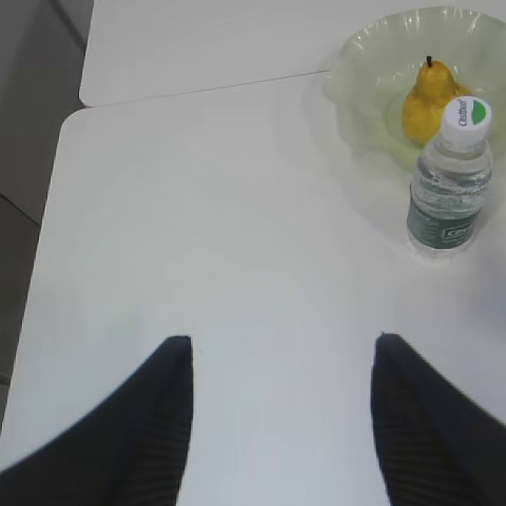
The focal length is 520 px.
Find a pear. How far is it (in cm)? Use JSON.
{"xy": [435, 89], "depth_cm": 49.6}
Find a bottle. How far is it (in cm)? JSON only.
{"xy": [452, 174], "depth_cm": 38.6}
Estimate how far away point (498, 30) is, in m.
0.553
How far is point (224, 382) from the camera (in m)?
0.473
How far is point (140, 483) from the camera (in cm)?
8.1
